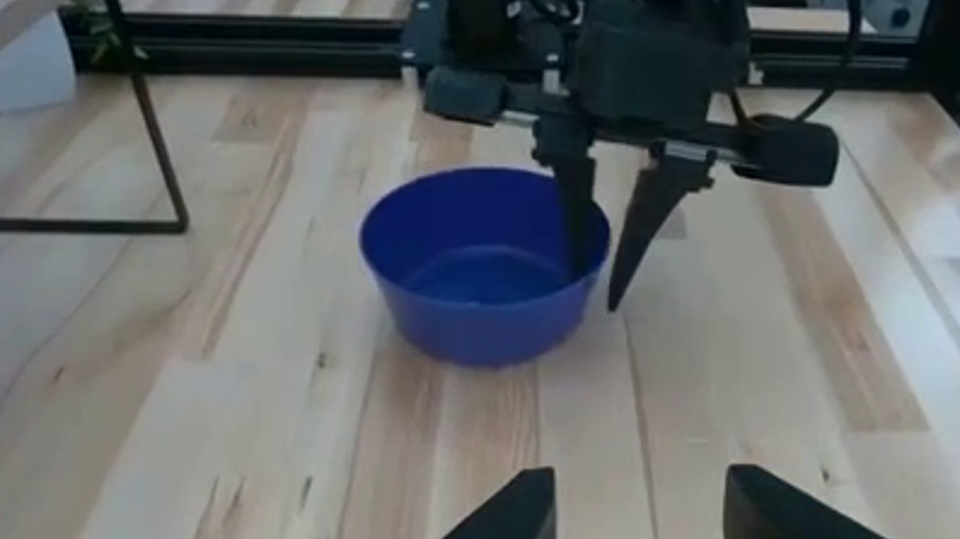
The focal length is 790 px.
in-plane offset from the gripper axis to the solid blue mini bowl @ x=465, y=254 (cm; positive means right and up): -7, -3
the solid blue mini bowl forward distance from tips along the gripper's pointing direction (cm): 33
